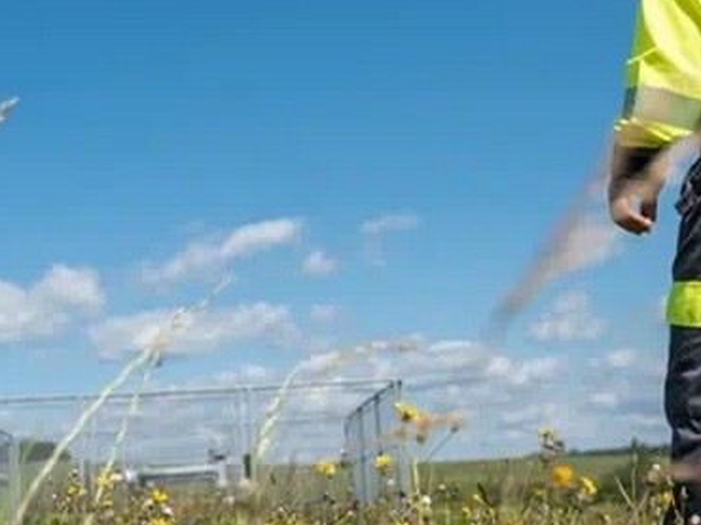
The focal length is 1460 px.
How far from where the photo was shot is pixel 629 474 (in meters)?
2.97

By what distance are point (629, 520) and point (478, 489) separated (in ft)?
3.55

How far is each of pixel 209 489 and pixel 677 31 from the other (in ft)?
10.3

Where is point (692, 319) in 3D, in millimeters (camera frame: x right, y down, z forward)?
(691, 116, 2933)

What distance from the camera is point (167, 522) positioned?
12.4ft

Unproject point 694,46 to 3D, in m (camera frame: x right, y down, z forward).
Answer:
(0.69, -0.43, 2.89)

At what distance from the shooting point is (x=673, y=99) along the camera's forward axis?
9.40ft

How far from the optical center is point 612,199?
2929mm

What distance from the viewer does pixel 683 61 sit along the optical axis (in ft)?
9.43

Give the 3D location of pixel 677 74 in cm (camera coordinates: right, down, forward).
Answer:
(65, -37, 286)

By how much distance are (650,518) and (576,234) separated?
189cm

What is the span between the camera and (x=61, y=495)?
591 centimetres

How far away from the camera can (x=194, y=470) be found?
1695 cm

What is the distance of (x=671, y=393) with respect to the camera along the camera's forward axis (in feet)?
9.73

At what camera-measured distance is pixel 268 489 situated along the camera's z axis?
132 centimetres
